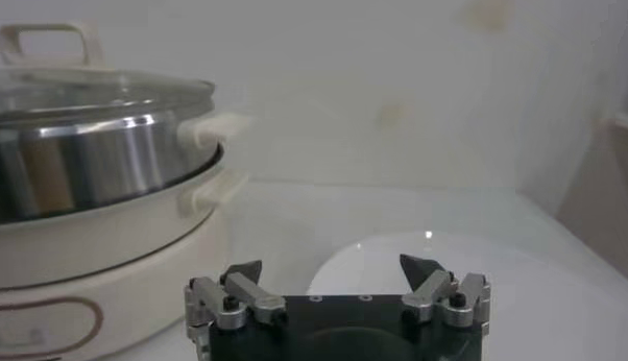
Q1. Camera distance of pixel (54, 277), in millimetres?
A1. 251 millimetres

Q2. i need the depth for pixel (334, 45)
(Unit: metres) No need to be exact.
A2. 0.61 metres

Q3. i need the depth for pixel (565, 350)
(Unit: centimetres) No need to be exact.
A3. 31 centimetres

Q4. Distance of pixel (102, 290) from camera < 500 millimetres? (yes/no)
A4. yes

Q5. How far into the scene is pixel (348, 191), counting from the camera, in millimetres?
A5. 660 millimetres

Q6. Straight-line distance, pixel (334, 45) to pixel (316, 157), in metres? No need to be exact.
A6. 0.21 metres

